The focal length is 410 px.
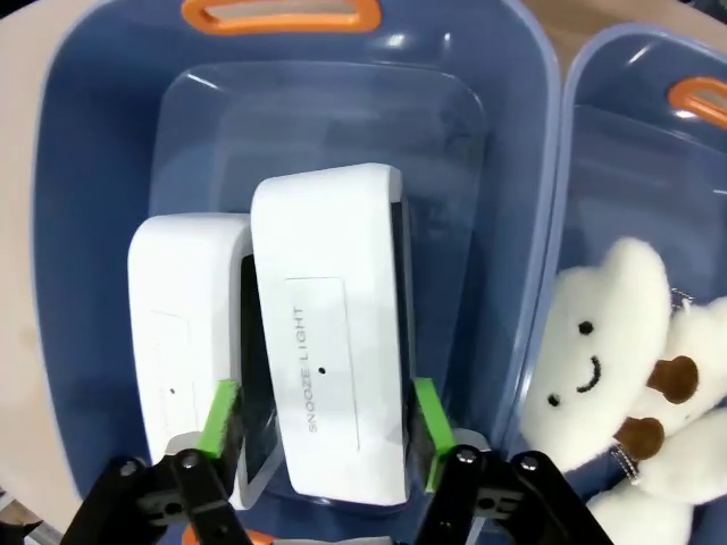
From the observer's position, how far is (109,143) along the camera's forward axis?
0.176 meters

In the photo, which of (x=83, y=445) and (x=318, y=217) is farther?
(x=83, y=445)

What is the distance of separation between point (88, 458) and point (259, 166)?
192mm

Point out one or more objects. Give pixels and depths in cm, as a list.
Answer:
- plush toy (612, 365): 13.0 cm

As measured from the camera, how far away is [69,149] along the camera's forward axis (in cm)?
15.1

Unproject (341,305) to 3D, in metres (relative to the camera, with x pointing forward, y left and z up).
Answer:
(0.132, 0.007, -0.008)

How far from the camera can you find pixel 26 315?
27.7 centimetres

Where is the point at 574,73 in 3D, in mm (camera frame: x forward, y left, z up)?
(94, -59, 58)

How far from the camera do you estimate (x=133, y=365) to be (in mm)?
219

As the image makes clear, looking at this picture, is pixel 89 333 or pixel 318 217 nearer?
pixel 318 217

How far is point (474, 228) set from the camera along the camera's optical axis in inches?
7.49

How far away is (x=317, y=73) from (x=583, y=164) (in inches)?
5.48

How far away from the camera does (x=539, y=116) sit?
0.342 feet

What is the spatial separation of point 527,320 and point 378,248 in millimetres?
49

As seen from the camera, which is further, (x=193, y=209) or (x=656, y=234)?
(x=193, y=209)

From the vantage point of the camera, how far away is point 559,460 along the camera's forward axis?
0.148 meters

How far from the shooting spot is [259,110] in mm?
198

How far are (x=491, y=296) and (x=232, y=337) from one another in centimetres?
9.8
